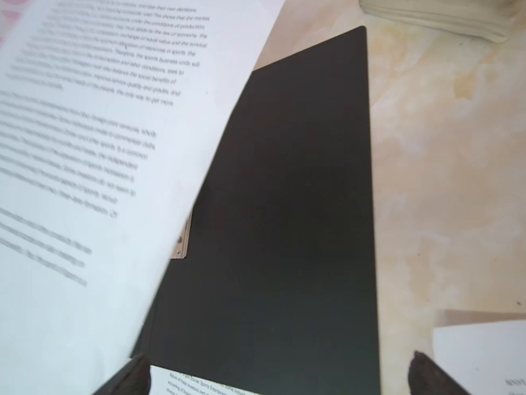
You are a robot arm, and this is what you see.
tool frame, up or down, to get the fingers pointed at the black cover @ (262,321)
Go down.

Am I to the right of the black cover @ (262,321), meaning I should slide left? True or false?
True

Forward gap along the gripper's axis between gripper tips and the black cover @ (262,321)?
10.5 centimeters ahead.

